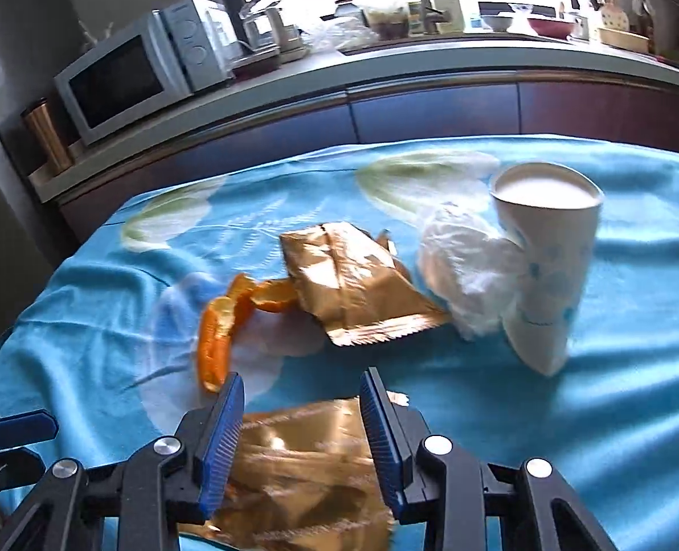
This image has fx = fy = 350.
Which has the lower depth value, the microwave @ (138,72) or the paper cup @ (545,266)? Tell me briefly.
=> The paper cup is closer to the camera.
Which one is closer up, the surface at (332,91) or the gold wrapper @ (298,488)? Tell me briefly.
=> The closer one is the gold wrapper @ (298,488).
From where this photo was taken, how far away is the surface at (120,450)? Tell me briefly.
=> I'd estimate 15.8 centimetres.
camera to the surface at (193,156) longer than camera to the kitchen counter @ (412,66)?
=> yes
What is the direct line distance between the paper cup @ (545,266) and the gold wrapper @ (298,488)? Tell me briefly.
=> Looks like 13.4 centimetres.
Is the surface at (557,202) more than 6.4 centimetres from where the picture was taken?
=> yes
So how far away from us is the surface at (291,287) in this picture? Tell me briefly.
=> Its depth is about 20.3 centimetres.
